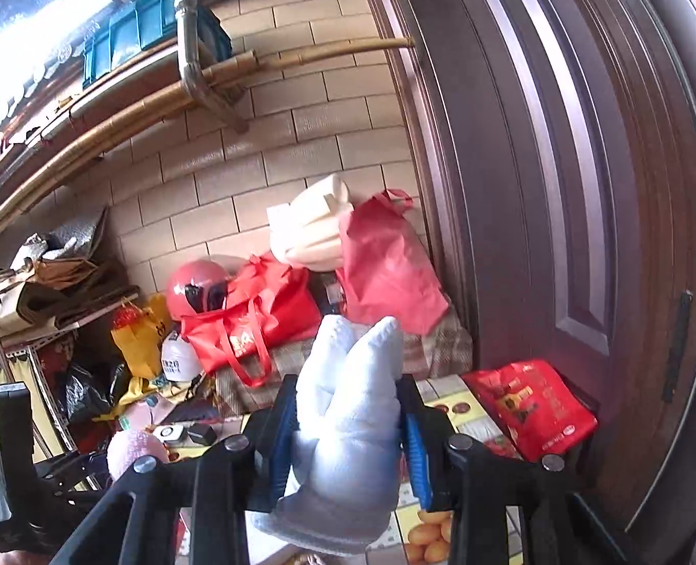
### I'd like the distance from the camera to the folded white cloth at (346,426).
approximately 8.7 centimeters

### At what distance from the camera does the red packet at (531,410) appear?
approximately 63.5 centimeters

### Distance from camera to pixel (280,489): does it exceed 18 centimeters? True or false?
false

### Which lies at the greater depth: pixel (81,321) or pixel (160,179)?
pixel (160,179)

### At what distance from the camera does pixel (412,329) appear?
approximately 76.2 centimeters

